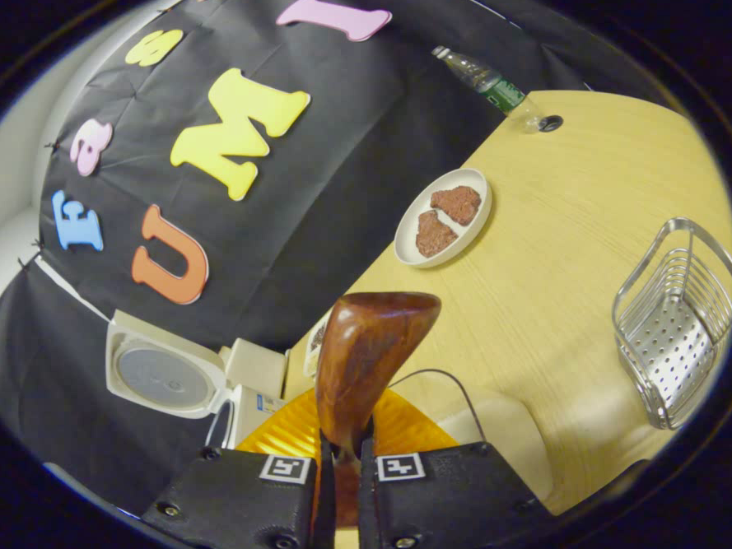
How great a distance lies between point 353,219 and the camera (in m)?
0.66

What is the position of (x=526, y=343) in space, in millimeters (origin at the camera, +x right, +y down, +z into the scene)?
(156, 74, 214)

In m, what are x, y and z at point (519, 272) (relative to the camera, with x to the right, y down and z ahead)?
(0.176, -0.004, 0.267)

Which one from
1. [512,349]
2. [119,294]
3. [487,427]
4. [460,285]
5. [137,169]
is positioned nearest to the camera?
[487,427]

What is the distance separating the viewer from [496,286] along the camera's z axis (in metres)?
0.29

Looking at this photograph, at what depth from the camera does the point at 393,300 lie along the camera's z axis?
76mm

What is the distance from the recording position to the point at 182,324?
740 mm

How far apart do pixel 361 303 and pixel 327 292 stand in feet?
2.26

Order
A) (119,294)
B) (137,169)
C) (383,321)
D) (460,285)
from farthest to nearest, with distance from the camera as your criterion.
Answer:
(119,294)
(137,169)
(460,285)
(383,321)

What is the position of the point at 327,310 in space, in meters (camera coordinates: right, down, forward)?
(-0.114, 0.123, 0.779)

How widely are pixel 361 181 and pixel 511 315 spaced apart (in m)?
0.50

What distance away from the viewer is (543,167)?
0.959ft

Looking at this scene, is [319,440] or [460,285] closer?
[319,440]

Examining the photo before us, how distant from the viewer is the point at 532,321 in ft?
0.73

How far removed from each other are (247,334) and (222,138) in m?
0.68

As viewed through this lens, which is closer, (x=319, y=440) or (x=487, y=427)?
(x=319, y=440)

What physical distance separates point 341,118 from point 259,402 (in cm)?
67.7

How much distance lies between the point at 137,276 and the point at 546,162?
1.11 meters

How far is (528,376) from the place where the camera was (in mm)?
192

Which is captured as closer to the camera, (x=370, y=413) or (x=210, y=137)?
(x=370, y=413)

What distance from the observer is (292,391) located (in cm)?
57.4

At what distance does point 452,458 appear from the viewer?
0.06m

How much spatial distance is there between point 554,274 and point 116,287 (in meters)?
1.18
